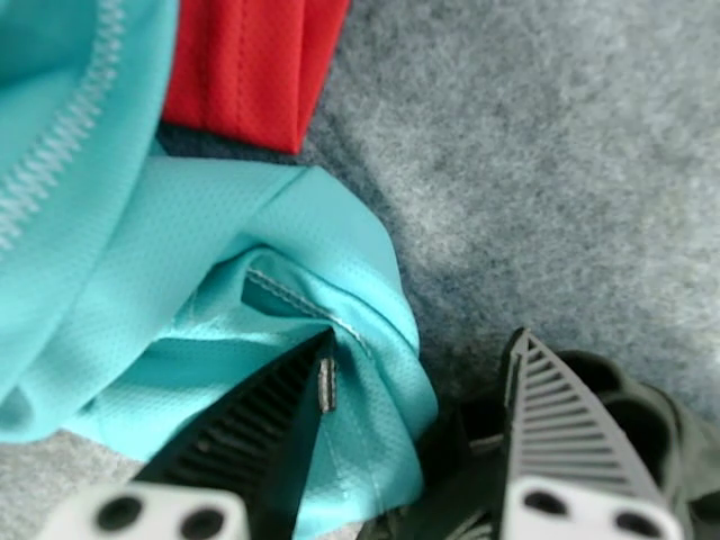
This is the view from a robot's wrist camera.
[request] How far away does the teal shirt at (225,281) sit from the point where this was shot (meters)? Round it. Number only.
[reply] 0.11
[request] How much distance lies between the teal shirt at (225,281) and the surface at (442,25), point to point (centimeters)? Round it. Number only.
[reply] 6
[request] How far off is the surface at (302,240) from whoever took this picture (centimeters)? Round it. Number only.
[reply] 10
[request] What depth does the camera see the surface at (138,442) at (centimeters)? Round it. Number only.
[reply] 12
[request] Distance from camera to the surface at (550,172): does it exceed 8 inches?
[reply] no
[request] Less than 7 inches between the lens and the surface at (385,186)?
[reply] yes
